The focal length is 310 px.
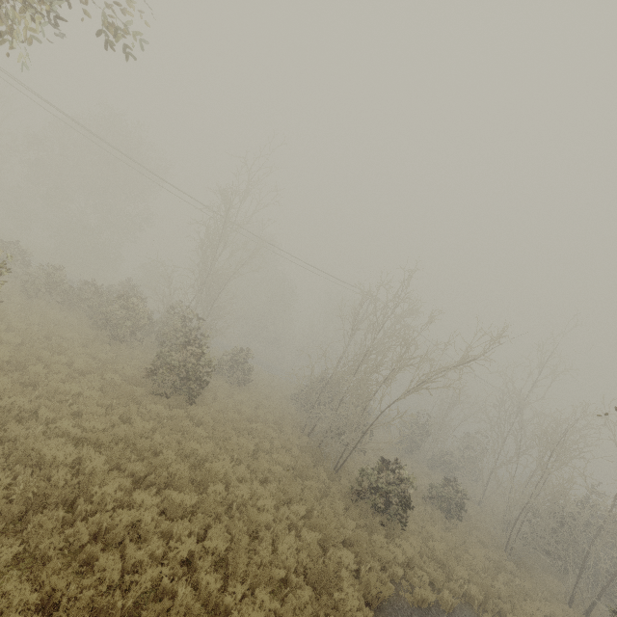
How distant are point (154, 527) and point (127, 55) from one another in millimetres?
9951

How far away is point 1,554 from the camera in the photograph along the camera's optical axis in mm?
4770

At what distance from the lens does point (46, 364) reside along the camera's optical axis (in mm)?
11406

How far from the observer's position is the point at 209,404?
15.2 m

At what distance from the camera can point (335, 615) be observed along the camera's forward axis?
7.18 m

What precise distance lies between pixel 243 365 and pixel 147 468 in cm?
1368

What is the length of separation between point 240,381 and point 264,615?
18.1 meters

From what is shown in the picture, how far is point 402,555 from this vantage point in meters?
10.9

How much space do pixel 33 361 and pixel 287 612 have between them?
11052 millimetres

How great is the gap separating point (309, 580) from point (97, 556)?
16.2 ft

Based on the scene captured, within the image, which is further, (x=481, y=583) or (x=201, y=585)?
(x=481, y=583)

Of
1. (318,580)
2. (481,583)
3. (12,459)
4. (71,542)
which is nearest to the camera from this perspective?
(71,542)

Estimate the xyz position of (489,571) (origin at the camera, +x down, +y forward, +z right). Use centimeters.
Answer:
(1097, 1288, 755)

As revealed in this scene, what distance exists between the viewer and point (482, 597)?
34.8ft

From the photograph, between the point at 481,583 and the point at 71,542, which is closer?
the point at 71,542

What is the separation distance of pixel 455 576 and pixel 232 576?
9342 millimetres

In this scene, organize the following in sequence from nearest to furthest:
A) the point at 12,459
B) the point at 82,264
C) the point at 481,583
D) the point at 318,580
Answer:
the point at 12,459 → the point at 318,580 → the point at 481,583 → the point at 82,264

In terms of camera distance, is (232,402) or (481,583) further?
(232,402)

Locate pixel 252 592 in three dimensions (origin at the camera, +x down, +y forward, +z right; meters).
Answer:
(6.24, 6.79, -1.24)

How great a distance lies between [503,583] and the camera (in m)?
13.0

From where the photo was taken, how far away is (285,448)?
15.1 metres

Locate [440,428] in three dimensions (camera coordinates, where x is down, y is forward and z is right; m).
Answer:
(10.97, 28.20, 12.03)
